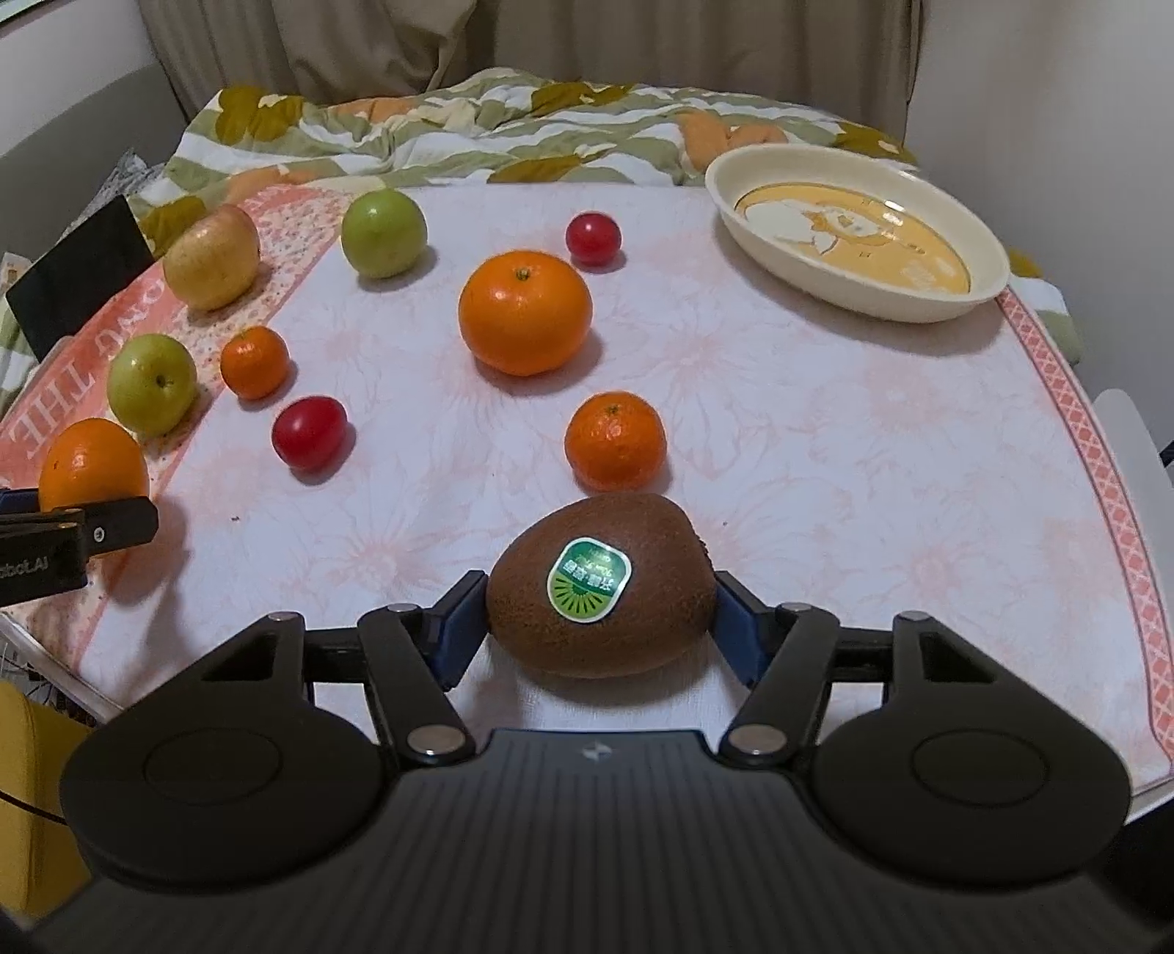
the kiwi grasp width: 6cm
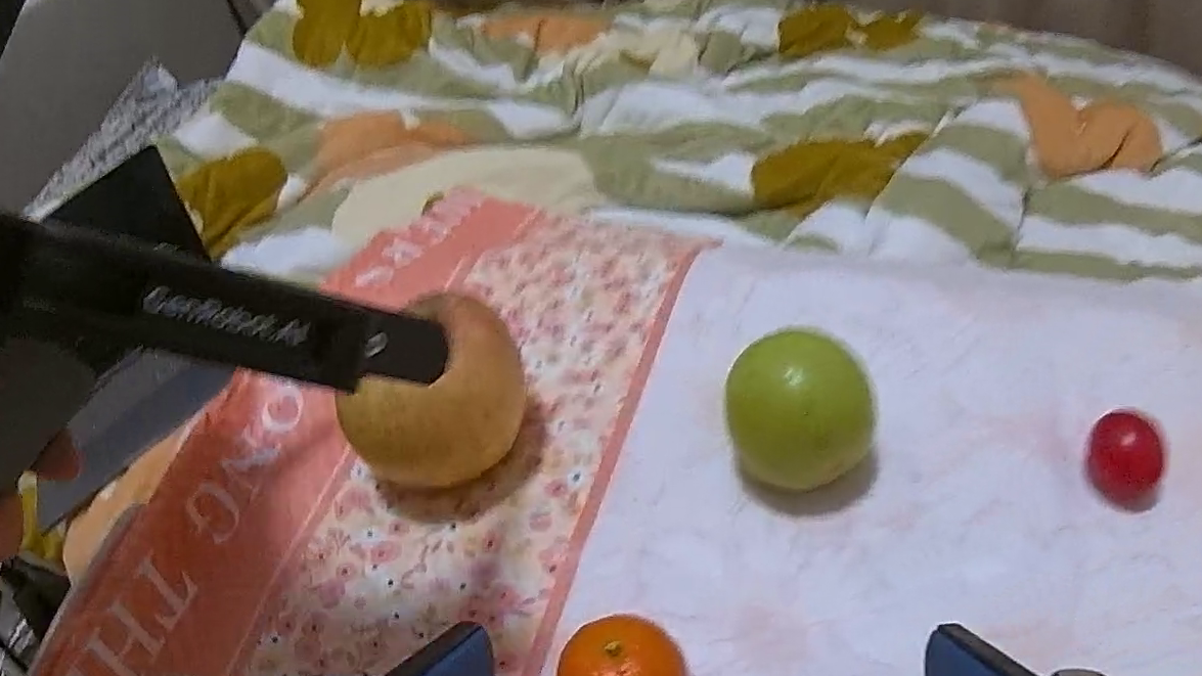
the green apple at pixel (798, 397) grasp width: 5cm
